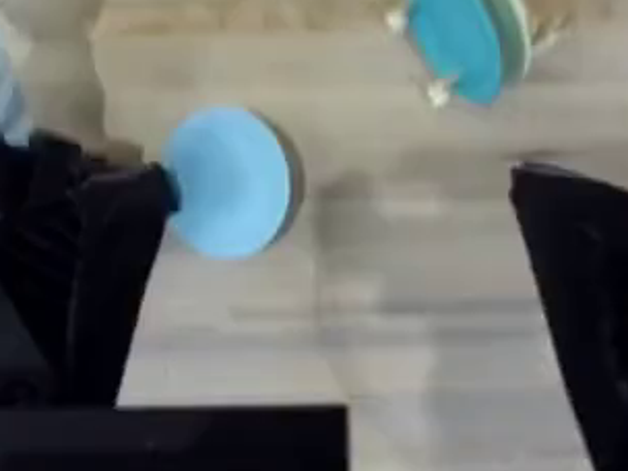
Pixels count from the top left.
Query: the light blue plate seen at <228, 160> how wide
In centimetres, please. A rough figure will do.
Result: 9 cm
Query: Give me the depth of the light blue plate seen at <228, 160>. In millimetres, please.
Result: 583 mm
